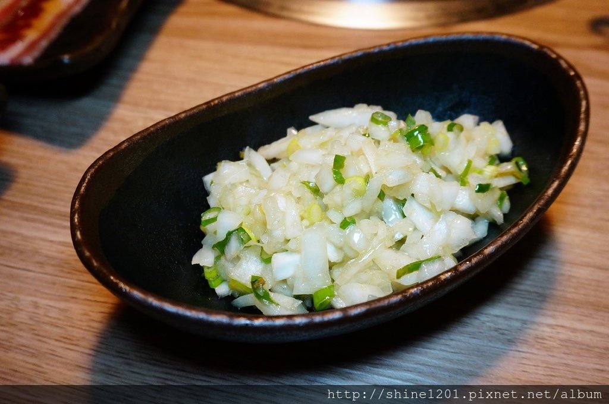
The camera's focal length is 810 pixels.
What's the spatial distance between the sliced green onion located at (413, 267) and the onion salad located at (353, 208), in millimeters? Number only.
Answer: 24
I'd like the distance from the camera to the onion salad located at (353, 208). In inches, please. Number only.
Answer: 9.1
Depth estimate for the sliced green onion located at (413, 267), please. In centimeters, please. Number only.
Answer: 22.1
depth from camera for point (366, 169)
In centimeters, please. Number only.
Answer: 23.6
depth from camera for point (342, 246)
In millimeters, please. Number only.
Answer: 227
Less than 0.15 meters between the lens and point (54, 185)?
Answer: No
